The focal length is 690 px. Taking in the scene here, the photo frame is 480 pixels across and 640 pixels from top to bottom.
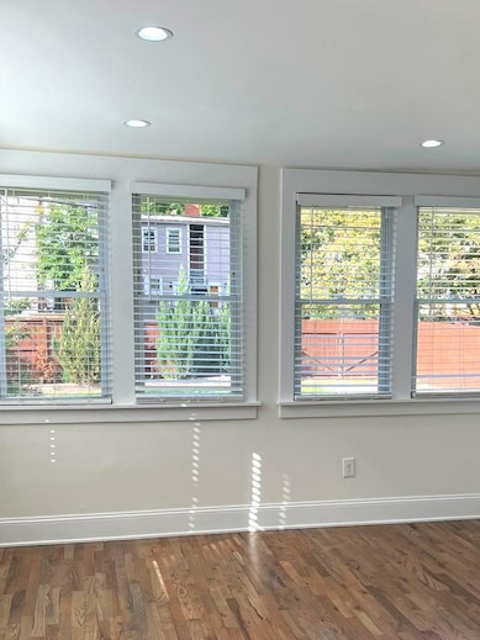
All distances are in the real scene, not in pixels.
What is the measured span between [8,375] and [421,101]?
9.14 ft

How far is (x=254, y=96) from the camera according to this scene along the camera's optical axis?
3183mm

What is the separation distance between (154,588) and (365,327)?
2.20 metres

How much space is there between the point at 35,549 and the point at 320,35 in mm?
3243

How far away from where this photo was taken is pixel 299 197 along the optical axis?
14.7 feet

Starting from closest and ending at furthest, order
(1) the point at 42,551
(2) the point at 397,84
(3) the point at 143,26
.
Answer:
(3) the point at 143,26, (2) the point at 397,84, (1) the point at 42,551

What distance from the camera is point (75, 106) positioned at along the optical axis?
341 cm

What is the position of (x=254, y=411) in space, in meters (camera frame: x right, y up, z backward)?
(0.10, -0.60, -4.44)

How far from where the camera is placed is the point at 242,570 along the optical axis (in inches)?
146

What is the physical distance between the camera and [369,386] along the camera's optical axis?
4.62 m

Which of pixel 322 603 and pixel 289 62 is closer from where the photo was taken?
pixel 289 62

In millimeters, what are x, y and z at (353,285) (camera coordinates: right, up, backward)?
(761, 227, -4603)

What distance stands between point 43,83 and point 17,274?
1455 mm

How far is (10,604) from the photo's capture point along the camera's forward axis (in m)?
3.29

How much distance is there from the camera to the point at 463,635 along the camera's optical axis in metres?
2.90

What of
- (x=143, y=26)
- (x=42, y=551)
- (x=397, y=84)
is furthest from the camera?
(x=42, y=551)

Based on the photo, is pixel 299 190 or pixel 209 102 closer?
pixel 209 102

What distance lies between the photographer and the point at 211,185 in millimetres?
4409

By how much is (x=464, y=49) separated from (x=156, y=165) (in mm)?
2201

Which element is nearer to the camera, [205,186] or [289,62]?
[289,62]

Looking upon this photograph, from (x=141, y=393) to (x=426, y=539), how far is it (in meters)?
2.04

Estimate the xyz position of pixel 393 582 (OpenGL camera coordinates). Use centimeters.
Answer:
(82, -140, -352)

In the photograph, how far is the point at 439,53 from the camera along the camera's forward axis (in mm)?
2656
